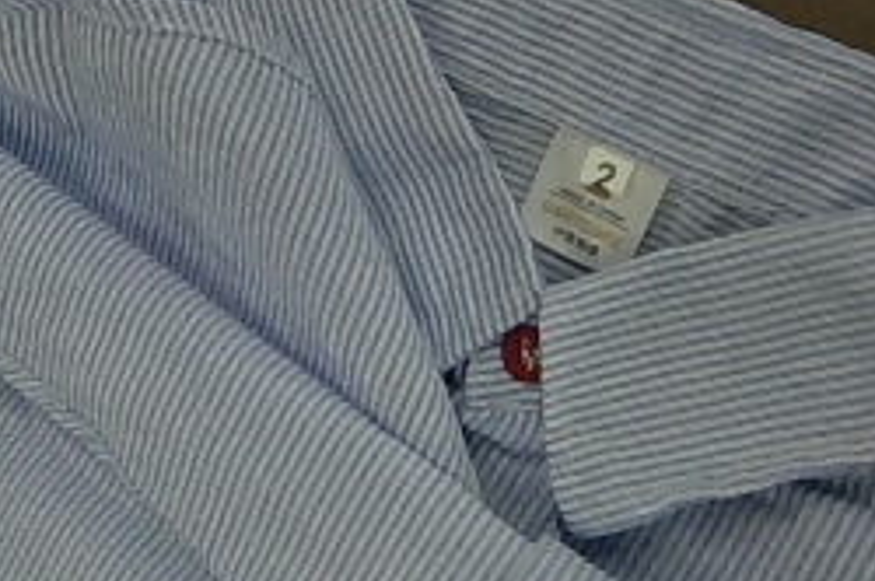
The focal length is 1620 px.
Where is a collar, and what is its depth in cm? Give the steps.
Pixel: (855, 288)
Edges: (546, 433), (726, 0)
Size in the image = sqrt((726 - 546)^2 + (433 - 0)^2) = 469 px
True size: about 9.4 cm
Depth = focal length * true size / size in the image = 1620 * 9.4 / 469 = 32.5 cm
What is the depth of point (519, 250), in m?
0.343
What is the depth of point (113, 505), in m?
0.387
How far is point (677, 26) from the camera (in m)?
0.324
